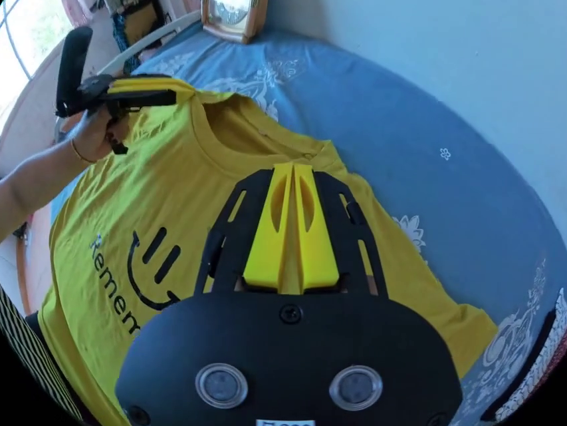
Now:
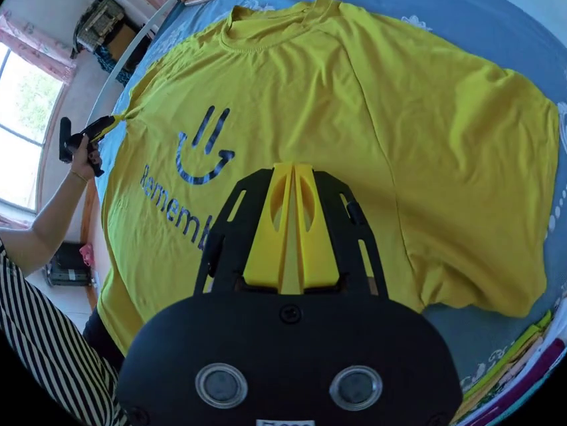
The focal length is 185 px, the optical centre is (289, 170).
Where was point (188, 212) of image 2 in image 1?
[135, 320]
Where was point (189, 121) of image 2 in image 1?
[142, 227]
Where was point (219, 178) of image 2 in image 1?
hidden
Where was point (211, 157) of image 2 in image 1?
[161, 292]
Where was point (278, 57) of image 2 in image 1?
hidden
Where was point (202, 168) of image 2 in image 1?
[151, 294]
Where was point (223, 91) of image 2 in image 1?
[186, 220]
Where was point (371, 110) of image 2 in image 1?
hidden
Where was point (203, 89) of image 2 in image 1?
[167, 195]
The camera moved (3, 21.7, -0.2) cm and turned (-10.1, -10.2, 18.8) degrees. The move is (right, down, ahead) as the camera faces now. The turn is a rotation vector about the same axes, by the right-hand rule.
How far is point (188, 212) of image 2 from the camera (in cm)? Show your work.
Same point in image 1: (135, 320)
Lens distortion: too large to triangulate
Estimated depth ~ 27.5 cm
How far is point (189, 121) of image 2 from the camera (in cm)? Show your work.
Same point in image 1: (142, 227)
Lens distortion: too large to triangulate
Estimated depth ~ 32.9 cm
